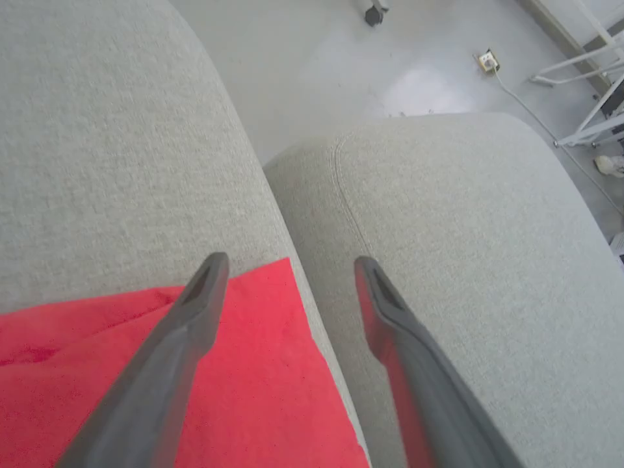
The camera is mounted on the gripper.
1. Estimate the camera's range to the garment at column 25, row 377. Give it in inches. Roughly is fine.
That's 5in.
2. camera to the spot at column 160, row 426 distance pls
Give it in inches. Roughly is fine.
I'd estimate 2in.
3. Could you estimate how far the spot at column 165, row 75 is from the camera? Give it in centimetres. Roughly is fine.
The camera is 23cm from the spot at column 165, row 75.
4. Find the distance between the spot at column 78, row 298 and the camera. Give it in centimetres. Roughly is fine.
Looks like 14cm.
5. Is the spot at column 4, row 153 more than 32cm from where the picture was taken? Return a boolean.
false
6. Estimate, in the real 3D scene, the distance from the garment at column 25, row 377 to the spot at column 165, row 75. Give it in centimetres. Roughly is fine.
Just about 21cm.
